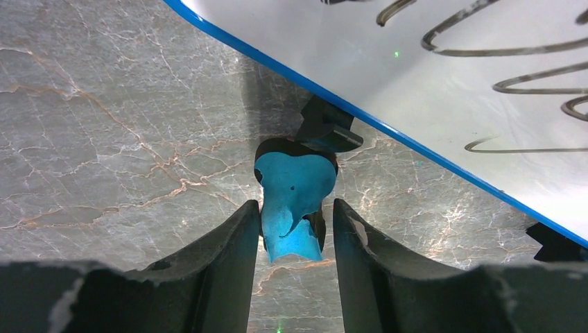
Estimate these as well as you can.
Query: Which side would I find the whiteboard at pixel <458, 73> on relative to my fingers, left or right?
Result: Right
